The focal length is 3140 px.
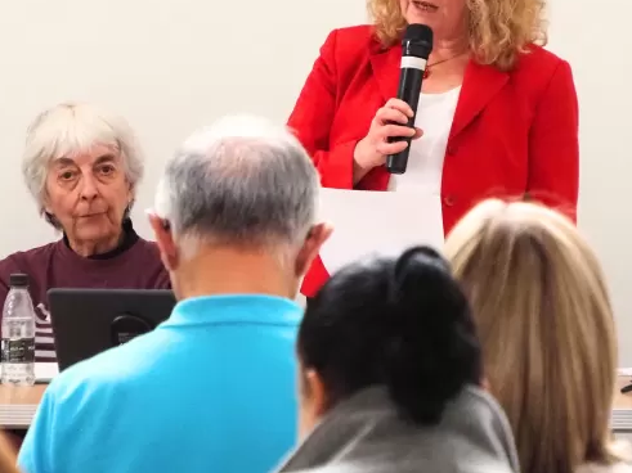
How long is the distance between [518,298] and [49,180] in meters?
4.58

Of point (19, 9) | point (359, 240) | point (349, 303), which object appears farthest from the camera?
point (19, 9)

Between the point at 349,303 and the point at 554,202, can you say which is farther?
the point at 554,202

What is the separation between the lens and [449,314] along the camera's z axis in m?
2.43

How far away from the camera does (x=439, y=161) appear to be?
21.7 ft

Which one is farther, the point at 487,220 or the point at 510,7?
the point at 510,7

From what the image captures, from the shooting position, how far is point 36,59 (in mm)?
9180

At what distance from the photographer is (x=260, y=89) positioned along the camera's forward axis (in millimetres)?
9058

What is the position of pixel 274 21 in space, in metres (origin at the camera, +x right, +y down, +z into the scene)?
(-0.12, -0.62, 9.04)

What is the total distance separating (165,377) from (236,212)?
300mm

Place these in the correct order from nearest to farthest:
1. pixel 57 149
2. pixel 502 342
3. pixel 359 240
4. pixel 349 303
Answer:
1. pixel 349 303
2. pixel 502 342
3. pixel 359 240
4. pixel 57 149

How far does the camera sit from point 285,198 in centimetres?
388

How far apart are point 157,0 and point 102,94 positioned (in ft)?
1.04

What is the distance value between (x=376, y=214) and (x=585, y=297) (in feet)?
8.38

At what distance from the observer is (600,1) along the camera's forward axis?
8.92 meters

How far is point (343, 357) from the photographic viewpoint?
2482mm

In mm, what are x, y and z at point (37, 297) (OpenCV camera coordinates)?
(-680, 149, 7675)

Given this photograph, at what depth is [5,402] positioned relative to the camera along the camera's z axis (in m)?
5.70

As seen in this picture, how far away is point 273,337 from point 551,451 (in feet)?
2.05

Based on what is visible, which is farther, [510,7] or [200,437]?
[510,7]

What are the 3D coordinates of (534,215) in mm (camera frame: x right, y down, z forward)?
(232, -22, 3327)

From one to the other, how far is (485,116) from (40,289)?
158cm

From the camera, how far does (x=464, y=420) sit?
7.98ft
